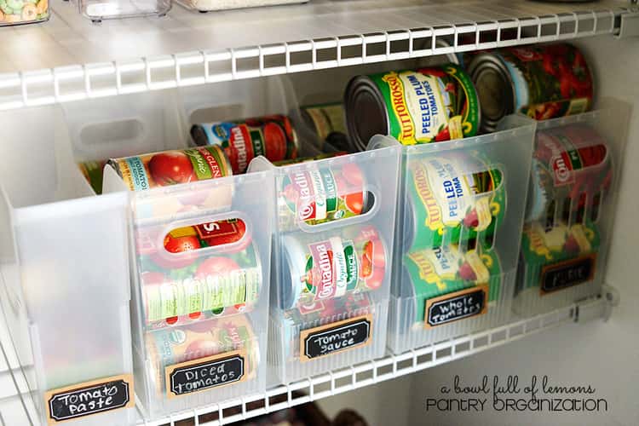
As the crow flies, the frosted plastic bin at pixel (x=336, y=283) to the spot at (x=152, y=261) is 193 millimetres.
The range from the camera to the spot at (x=601, y=2) is 1262 millimetres.
In camera coordinates, the frosted plastic bin at pixel (x=336, y=283) has a depth of 1184 millimetres.
The spot at (x=130, y=275) appears at a camera distance of 1124 millimetres.
From the lens, the spot at (x=372, y=319) is about 1225 millimetres away.
From the spot at (x=601, y=2) to the spot at (x=130, y=275) it is 579 millimetres.
